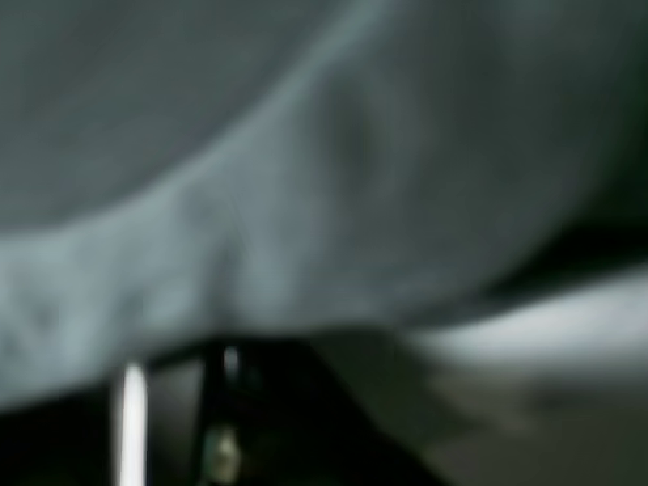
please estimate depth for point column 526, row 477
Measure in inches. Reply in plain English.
From the viewpoint of this photo, point column 526, row 477 is 4.3 in away.
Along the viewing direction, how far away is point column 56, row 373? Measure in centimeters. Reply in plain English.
Point column 56, row 373 appears at a camera distance of 8.3 cm.
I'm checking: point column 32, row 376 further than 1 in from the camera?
Yep
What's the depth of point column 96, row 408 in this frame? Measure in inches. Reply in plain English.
From where the picture was taken, point column 96, row 408 is about 3.5 in away.
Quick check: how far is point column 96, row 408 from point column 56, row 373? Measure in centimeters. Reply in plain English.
The Euclidean distance from point column 96, row 408 to point column 56, row 373 measures 0.8 cm.
